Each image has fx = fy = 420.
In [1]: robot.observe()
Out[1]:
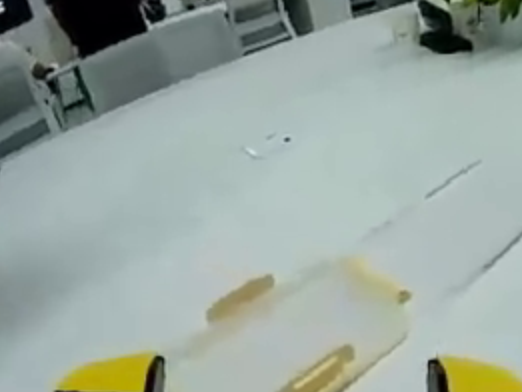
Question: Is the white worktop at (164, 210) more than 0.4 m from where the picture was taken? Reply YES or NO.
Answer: YES

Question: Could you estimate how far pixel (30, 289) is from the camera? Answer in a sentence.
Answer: Pixel (30, 289) sits 0.451 m from the camera.

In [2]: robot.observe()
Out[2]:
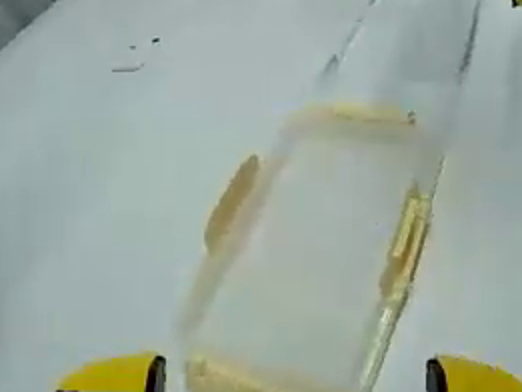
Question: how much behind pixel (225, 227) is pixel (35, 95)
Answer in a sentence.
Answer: Depth-wise, pixel (35, 95) exceeds pixel (225, 227) by 0.295 m.

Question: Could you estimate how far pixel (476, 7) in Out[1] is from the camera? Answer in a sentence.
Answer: The distance between the lens and pixel (476, 7) in Out[1] is 0.768 m.

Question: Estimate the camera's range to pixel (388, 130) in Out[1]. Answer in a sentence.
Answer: The distance from the camera to pixel (388, 130) in Out[1] comes out to 0.545 m.

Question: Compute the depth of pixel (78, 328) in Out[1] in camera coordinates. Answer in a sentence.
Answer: Measured from the camera, pixel (78, 328) in Out[1] is 0.373 m away.

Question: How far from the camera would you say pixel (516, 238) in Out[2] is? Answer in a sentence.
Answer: Along the camera's viewing axis, pixel (516, 238) in Out[2] is 0.191 m out.

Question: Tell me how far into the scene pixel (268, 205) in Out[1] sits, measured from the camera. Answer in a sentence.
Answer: The camera sees pixel (268, 205) in Out[1] at a depth of 0.472 m.

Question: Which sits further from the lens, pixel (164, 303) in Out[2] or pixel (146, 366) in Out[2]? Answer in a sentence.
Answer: Comparing pixel (146, 366) in Out[2] with pixel (164, 303) in Out[2], the object at greater depth is pixel (164, 303) in Out[2].

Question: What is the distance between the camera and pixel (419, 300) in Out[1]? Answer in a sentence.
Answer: As far as I can tell, pixel (419, 300) in Out[1] is 0.299 m from the camera.

